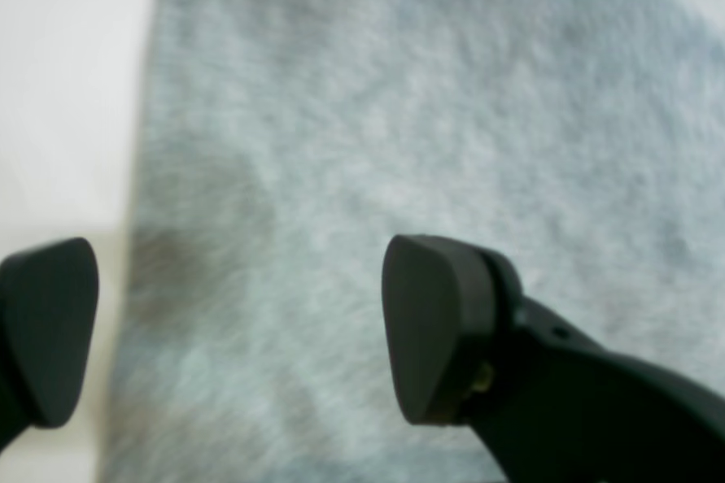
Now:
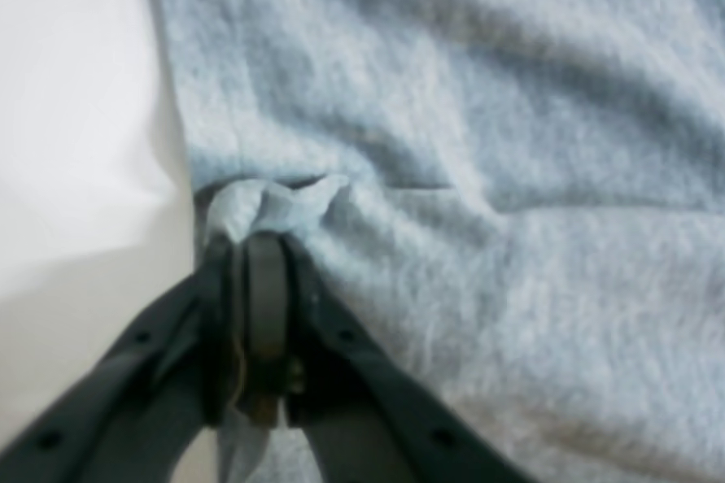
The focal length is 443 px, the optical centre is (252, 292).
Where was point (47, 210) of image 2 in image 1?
[84, 210]
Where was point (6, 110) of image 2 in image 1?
[70, 138]
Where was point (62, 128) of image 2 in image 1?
[108, 158]
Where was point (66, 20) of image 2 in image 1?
[126, 89]
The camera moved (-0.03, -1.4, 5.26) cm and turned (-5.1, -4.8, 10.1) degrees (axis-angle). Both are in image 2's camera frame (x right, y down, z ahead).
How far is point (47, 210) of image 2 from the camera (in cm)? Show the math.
Match in image 1: (84, 210)
Lens distortion: small
With the camera's turn undone = (84, 210) rotated by (5.1, 4.8, -10.1) degrees = (108, 199)
Parallax in x = 108 − 47 = 61 px
Pixels from centre = 108 − 252 = -144 px
Depth = (focal length × move right − pixels from centre × move ahead) / parallax = (443 × (-0.03) − (-144) × 5.26) / 61 = (-13.29 − (-757.44)) / 61 = 744.15 / 61 = 12.2 cm
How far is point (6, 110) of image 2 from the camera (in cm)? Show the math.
Match in image 1: (70, 138)
Lens distortion: small
With the camera's turn undone = (70, 138) rotated by (5.1, 4.8, -10.1) degrees = (80, 130)
Parallax in x = 80 − 6 = 74 px
Pixels from centre = 80 − 252 = -172 px
Depth = (focal length × move right − pixels from centre × move ahead) / parallax = (443 × (-0.03) − (-172) × 5.26) / 74 = (-13.29 − (-904.72)) / 74 = 891.43 / 74 = 12.0 cm
